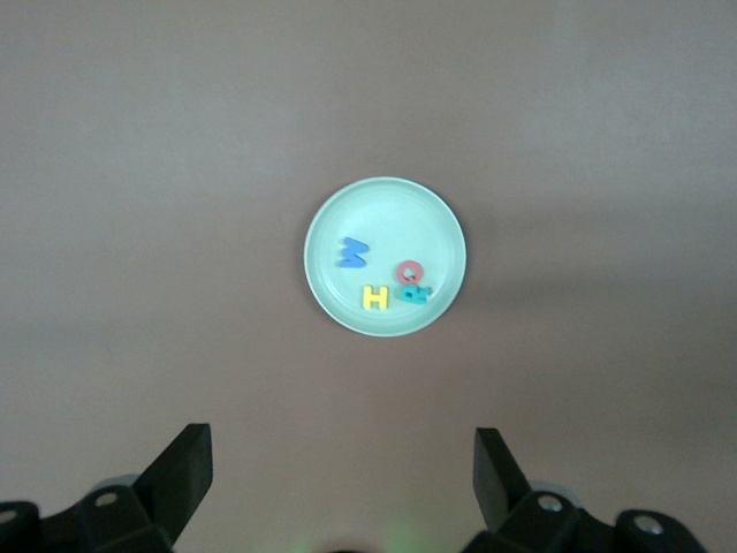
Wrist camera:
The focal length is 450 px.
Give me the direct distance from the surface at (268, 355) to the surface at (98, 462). The distance is about 30.1 centimeters.
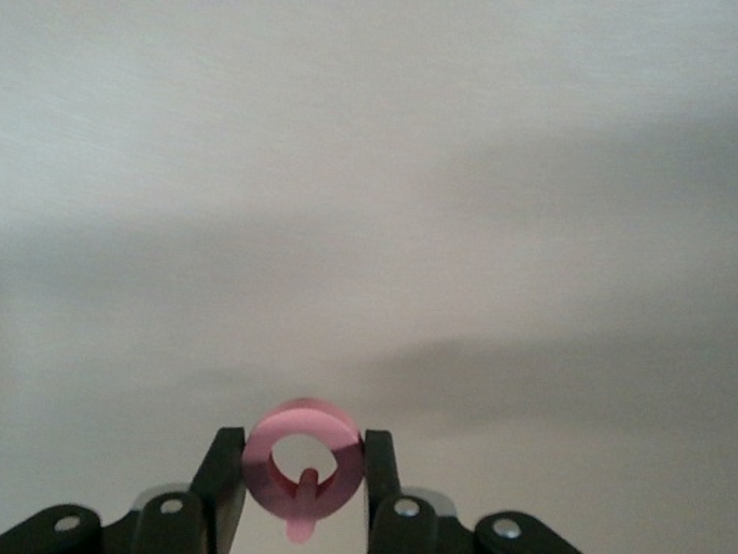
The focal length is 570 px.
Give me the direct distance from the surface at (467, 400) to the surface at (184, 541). The distance is about 13.5 centimeters.
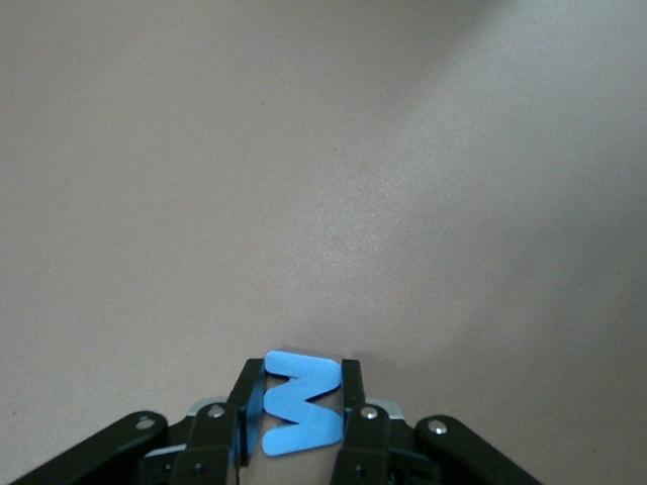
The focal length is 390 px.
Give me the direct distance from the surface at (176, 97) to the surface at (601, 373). The distance is about 23.2 centimeters.
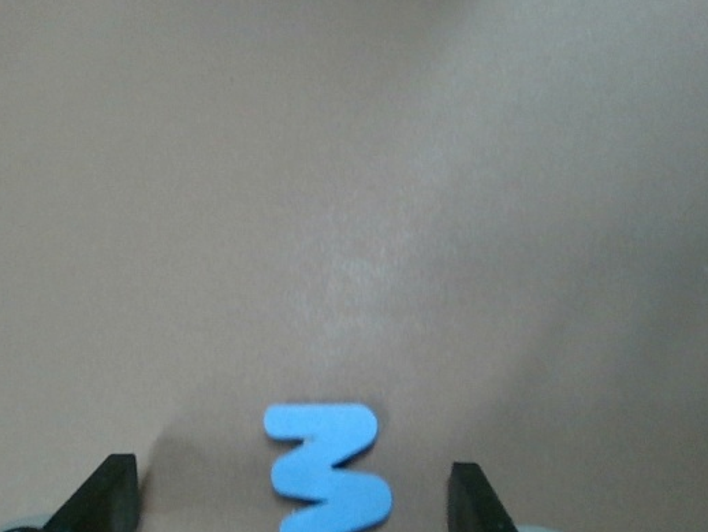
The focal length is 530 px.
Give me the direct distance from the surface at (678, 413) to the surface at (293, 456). The distance is about 11.0 centimeters.
